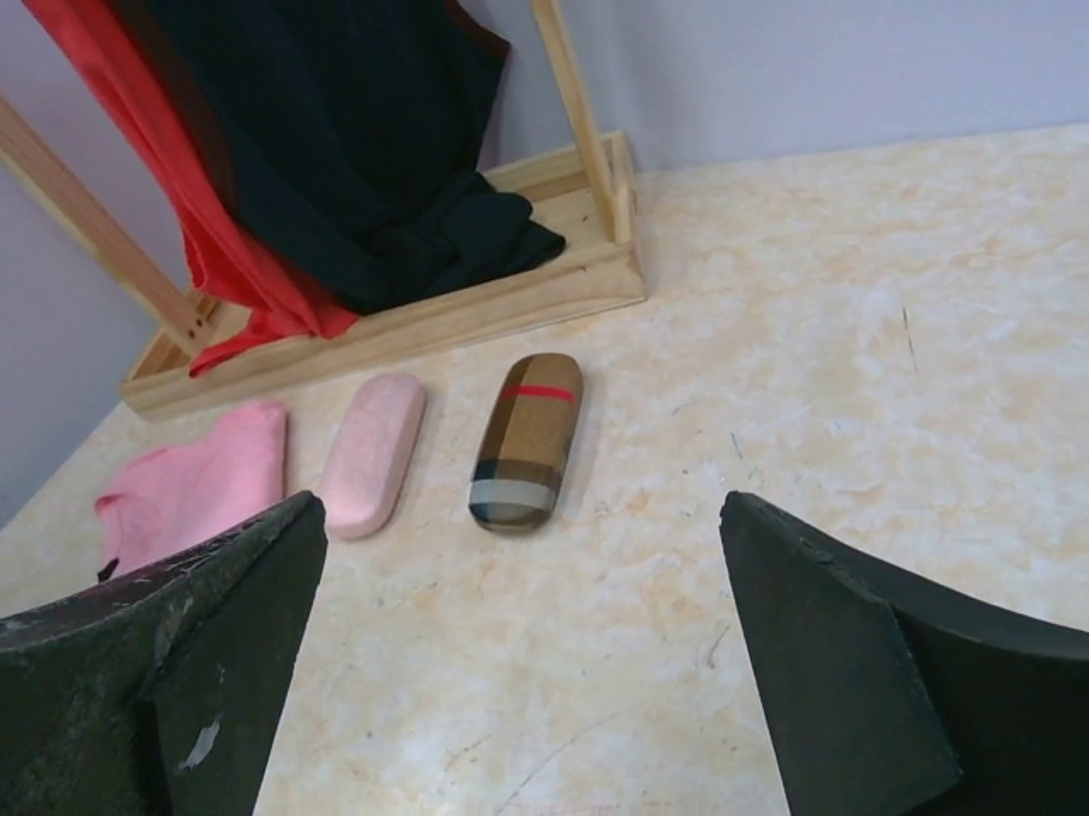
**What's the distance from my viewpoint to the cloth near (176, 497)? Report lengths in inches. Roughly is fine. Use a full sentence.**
The cloth near (176, 497) lies at roughly 24 in from the camera.

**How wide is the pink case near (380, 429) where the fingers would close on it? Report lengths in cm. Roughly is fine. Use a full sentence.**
To fit around the pink case near (380, 429), the fingers should spread 6 cm.

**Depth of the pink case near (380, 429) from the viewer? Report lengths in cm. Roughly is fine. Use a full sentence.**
The pink case near (380, 429) has a depth from the camera of 54 cm.

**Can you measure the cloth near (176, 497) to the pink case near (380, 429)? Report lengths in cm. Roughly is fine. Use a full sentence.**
In the real scene, the cloth near (176, 497) and the pink case near (380, 429) are separated by 22 cm, point to point.

